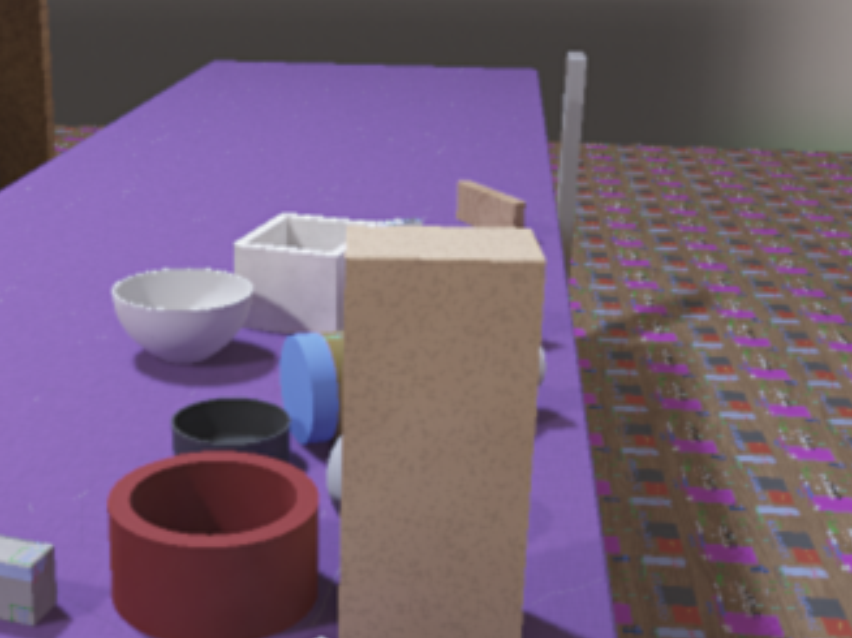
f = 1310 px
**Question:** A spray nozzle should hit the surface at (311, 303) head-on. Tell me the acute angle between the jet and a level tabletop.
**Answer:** 0 degrees

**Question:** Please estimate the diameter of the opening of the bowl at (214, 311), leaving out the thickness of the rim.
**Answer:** 0.092 m

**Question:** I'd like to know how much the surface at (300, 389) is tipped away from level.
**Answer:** 89 degrees

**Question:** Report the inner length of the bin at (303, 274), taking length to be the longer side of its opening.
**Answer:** 0.087 m

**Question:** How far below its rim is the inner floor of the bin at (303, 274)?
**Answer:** 0.057 m

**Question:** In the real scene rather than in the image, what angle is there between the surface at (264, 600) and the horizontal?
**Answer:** 90 degrees

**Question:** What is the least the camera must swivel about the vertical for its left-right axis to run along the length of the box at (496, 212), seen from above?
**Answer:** 60 degrees

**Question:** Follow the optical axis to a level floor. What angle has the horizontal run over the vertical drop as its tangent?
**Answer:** 71 degrees

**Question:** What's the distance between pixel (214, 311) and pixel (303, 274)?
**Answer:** 0.100 m

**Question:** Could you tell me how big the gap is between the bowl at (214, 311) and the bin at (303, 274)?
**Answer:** 0.021 m

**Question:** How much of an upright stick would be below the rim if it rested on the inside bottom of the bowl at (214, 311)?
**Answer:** 0.045 m

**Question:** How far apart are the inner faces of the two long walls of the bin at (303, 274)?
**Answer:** 0.068 m

